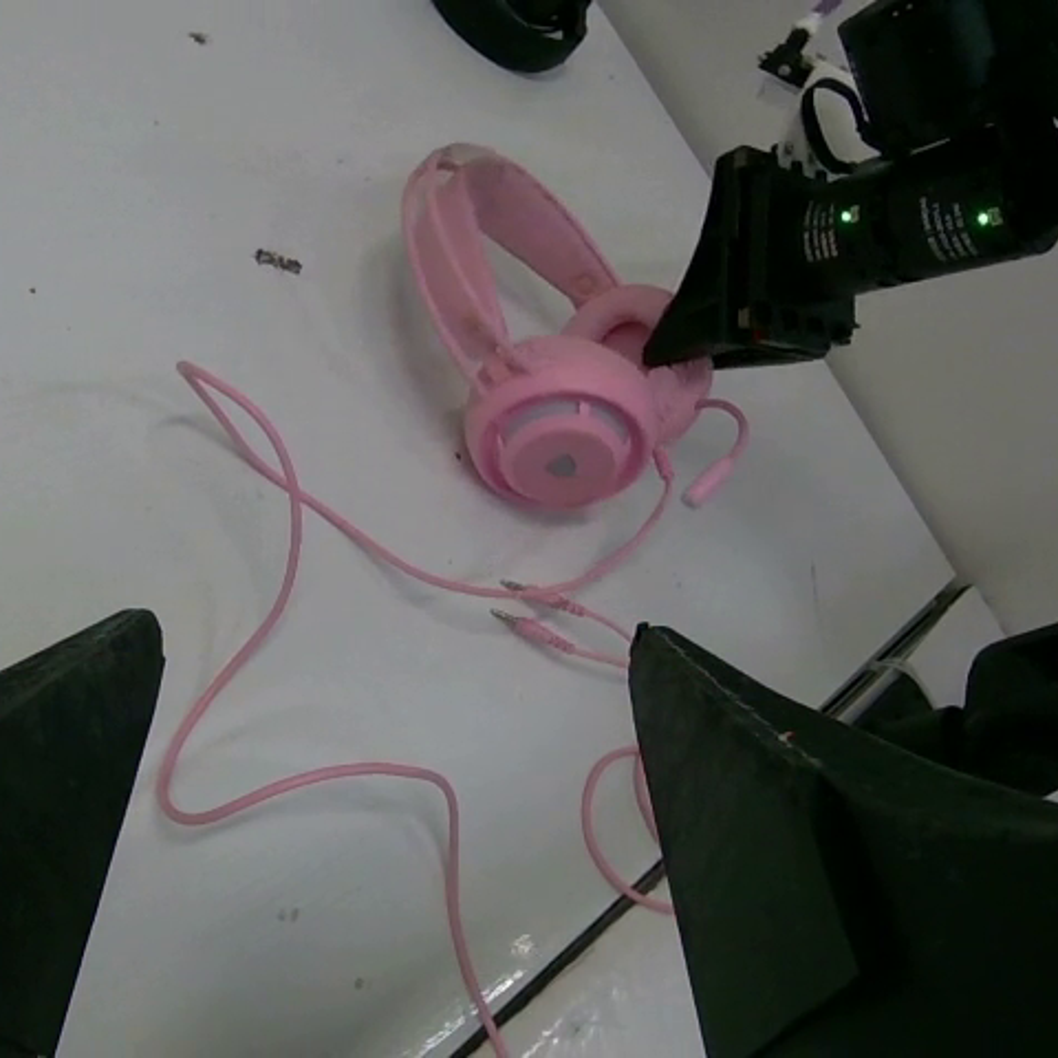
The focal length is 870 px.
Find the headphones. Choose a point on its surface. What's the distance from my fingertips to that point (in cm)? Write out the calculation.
Where the fingertips would meet: at (389, 634), depth: about 14.9 cm
Headphones: at (569, 417), depth: about 44.7 cm
Forward = object depth - fingertip depth = 44.7 - 14.9 = 29.8 cm
Right of the fingertips: about 8.1 cm
Down from the fingertips: about -7.8 cm
Total distance = sqrt(forward^2 + right^2 + down^2) = sqrt(29.8^2 + 8.1^2 + (-7.8)^2) = 31.9 cm
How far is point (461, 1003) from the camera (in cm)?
36.6
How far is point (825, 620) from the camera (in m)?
0.64
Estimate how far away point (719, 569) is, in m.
0.59
